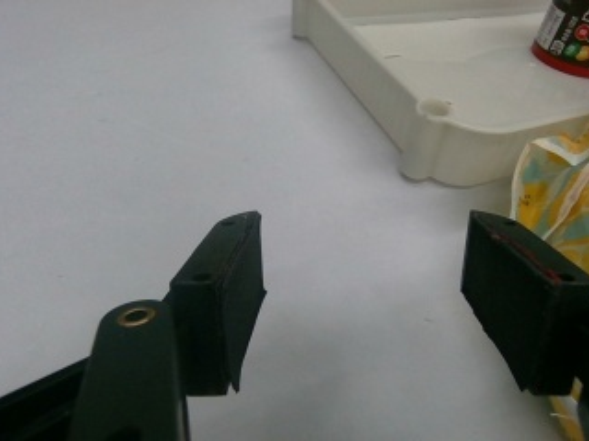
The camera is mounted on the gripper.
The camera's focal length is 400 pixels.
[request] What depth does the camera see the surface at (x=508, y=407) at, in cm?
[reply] ~12.5 cm
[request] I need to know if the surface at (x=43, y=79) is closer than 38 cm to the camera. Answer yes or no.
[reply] yes
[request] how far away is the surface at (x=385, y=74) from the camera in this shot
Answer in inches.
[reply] ~7.8 in
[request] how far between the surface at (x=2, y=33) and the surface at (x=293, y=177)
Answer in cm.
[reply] ~23.0 cm
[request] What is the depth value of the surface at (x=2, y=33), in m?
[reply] ~0.276 m
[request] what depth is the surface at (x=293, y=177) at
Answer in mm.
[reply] ~195 mm
